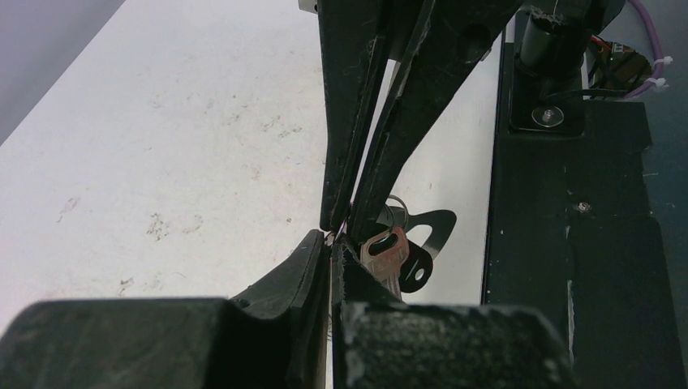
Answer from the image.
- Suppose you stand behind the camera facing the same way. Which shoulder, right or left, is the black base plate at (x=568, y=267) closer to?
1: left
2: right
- 2
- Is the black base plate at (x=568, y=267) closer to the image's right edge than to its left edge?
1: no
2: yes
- 2
